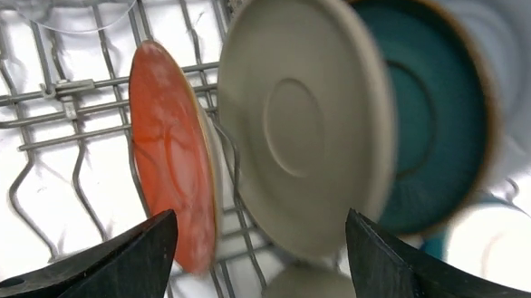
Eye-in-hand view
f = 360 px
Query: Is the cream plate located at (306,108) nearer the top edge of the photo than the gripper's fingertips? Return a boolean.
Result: true
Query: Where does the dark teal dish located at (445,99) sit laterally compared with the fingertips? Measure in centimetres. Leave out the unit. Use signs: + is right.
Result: 8.9
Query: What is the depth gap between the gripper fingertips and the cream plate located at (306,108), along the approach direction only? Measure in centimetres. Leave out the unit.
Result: 6.0
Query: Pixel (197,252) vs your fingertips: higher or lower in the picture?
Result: lower
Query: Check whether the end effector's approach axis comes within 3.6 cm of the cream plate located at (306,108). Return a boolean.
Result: true
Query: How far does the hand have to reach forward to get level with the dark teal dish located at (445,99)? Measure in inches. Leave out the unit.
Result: 2.3
